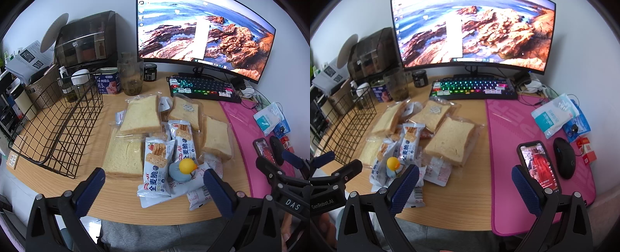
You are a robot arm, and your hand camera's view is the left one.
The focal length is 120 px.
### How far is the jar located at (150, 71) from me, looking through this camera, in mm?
Its depth is about 422 mm.

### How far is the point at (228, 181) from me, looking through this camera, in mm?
Its depth is about 218 mm.

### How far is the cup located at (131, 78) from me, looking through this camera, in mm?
Its depth is about 334 mm.

